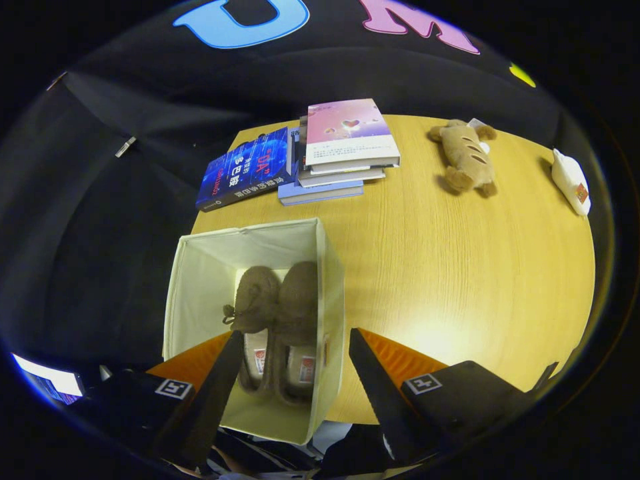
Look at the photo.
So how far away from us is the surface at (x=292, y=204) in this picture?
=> About 450 millimetres
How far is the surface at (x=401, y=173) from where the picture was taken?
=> About 426 millimetres
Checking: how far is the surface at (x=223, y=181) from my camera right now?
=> About 477 millimetres
